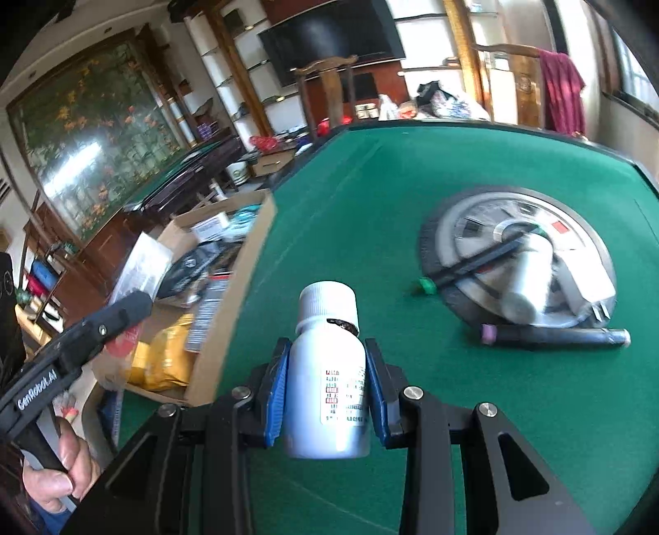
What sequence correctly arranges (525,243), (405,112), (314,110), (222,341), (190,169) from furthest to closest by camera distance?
(314,110)
(405,112)
(190,169)
(222,341)
(525,243)

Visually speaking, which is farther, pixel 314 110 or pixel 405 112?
pixel 314 110

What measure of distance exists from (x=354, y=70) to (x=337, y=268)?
2.259 metres

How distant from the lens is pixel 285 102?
7.186ft

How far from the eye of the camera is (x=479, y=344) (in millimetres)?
157

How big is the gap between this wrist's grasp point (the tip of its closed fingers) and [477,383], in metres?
0.108

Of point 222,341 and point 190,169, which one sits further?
point 190,169

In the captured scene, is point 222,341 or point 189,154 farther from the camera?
point 189,154

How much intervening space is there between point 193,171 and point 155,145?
1714 mm

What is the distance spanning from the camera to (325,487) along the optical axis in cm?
12.5

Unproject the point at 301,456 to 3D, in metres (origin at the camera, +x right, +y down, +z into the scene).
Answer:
(-0.009, 0.066, 0.078)

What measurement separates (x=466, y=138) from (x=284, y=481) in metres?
0.581

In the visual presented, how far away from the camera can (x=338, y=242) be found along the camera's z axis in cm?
28.7

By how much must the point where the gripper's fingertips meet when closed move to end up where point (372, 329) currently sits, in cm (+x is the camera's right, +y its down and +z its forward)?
(3.6, 0.4, 6.9)

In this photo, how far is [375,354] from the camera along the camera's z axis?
0.336ft

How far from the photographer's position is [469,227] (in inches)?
9.25

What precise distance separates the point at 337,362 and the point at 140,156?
129.75 inches

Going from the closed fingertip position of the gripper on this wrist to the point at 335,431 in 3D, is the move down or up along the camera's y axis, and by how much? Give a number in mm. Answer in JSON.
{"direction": "down", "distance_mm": 18}

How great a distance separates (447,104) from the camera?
1254mm

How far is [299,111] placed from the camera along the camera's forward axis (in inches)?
88.03

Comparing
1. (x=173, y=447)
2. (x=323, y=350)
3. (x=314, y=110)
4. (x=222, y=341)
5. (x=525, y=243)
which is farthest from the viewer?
(x=314, y=110)

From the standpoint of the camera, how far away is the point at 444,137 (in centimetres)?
41.3

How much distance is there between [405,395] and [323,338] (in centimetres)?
4.0

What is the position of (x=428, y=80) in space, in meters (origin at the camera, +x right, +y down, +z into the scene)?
(0.822, -1.605, 1.460)

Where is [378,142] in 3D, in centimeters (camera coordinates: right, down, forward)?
(11.1, -28.8, 47.6)

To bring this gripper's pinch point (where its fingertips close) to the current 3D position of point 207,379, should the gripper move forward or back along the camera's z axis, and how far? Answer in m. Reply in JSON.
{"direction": "forward", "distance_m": 0.059}

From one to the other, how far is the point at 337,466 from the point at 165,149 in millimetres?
3436
